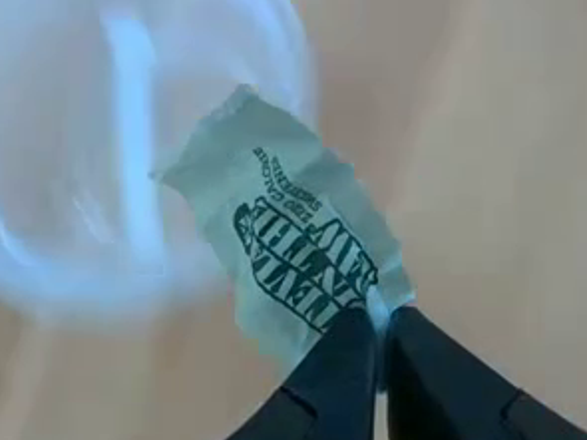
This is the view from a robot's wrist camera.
Depth to the surface at (x=341, y=52), please. Answer in millimetres. Reply in plain English.

Roughly 208 mm from the viewpoint.

Need depth of the surface at (x=442, y=64) from the camera. Answer in millimetres. Reply in plain English.

It's about 202 mm away.

I'd like the distance from the camera to the surface at (x=410, y=124). Answer in millimetres. Reply in plain English.

I'd estimate 201 mm.

